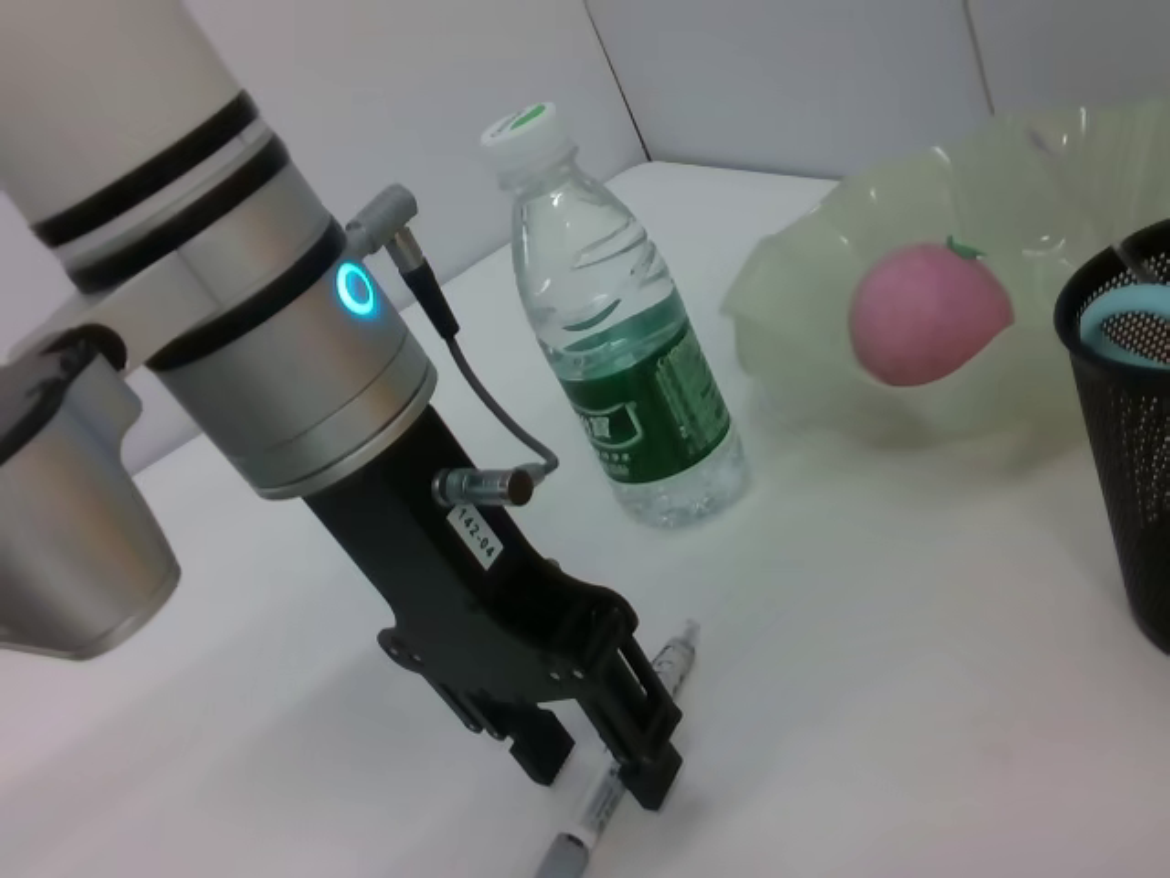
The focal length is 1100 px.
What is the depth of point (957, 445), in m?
0.447
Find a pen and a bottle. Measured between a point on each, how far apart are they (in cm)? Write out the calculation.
Pen: pixel (582, 836), depth ≈ 35.2 cm
Bottle: pixel (604, 302), depth ≈ 42.1 cm
Gap in the image plane ≈ 17.8 cm
Depth gap = 42.1 - 35.2 = 6.9 cm
Straight-line distance = √(gap in the image plane² + depth gap²) = √(17.8² + 6.9²) = 19.1 cm
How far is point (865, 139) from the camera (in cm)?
67.5
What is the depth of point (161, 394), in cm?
82.5
